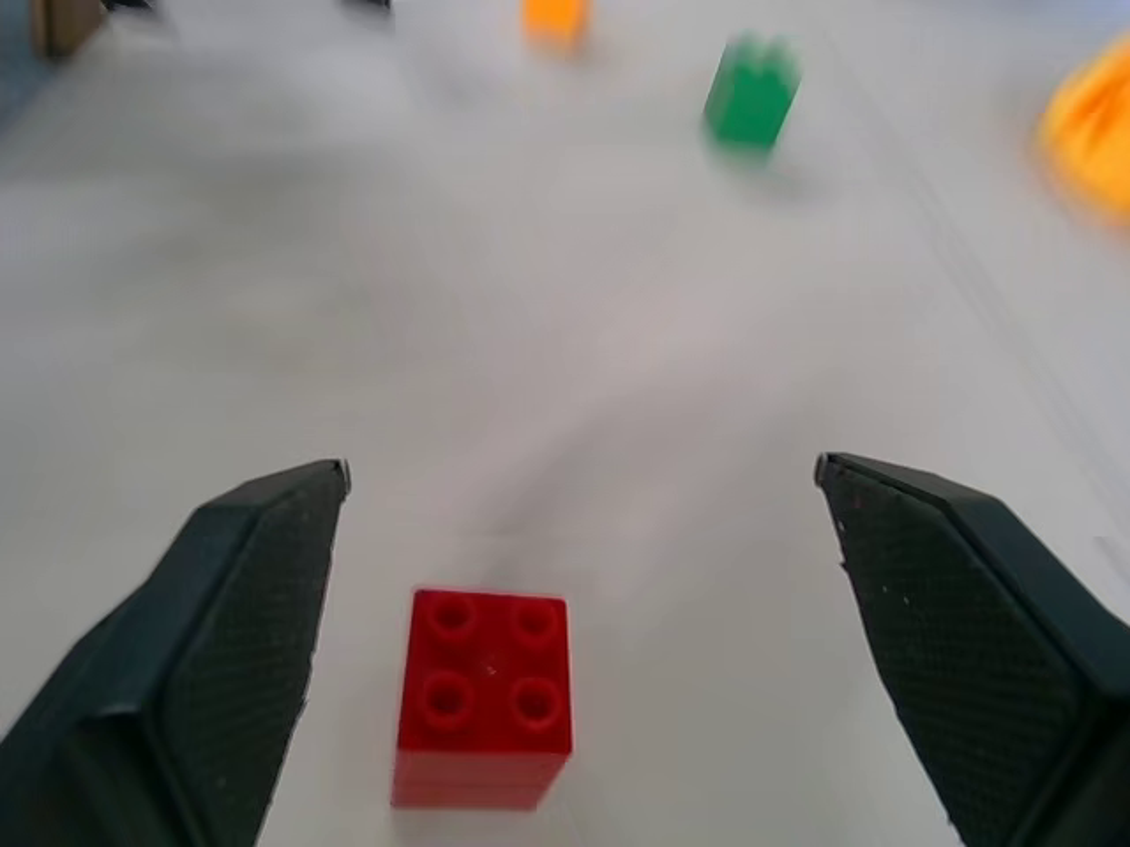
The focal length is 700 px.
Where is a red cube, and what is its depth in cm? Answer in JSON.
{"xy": [486, 694], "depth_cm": 13.0}
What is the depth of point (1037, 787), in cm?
6.1
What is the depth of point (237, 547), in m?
0.069
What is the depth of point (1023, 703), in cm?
6.2
